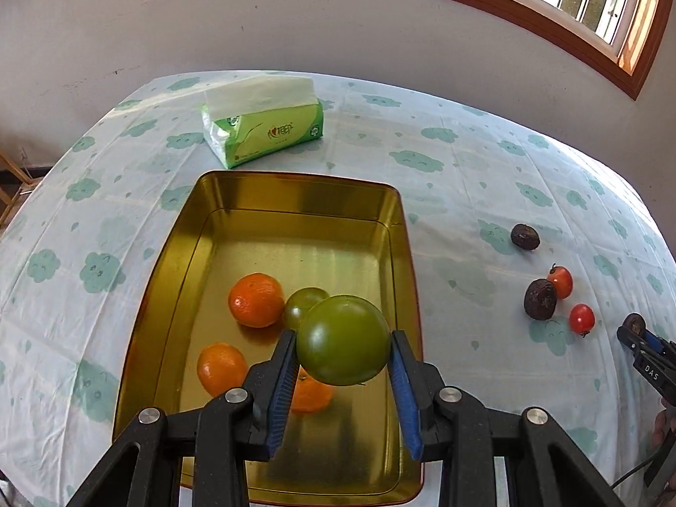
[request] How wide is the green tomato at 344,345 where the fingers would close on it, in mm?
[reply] 34
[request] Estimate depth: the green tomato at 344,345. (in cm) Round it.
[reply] 10
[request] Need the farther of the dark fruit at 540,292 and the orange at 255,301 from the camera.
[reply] dark fruit
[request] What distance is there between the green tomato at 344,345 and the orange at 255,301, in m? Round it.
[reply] 0.11
